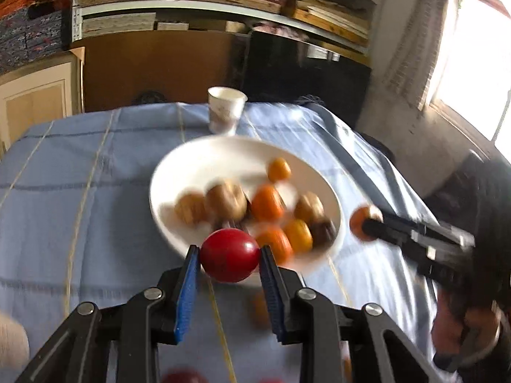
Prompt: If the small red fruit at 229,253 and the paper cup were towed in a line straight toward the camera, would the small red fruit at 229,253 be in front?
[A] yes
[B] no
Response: [A]

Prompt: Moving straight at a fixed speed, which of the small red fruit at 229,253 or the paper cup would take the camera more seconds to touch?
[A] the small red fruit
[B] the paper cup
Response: [B]

